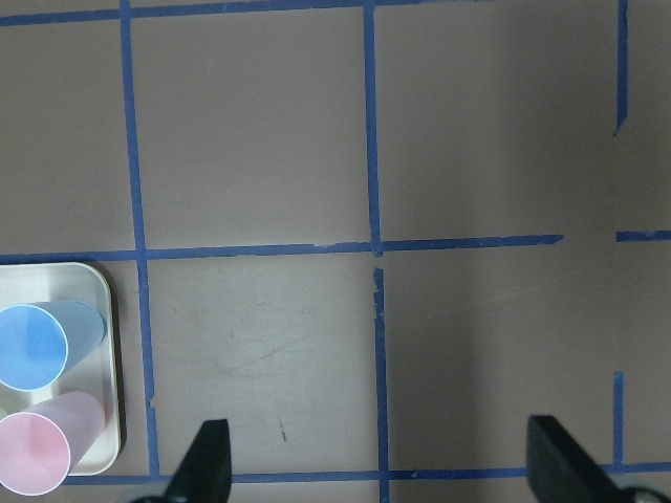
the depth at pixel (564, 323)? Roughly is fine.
49 cm.
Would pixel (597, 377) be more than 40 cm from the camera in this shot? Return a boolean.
True
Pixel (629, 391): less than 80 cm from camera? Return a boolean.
True
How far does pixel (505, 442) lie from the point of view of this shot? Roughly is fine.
50 cm.
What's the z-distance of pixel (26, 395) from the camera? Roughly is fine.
51 cm.
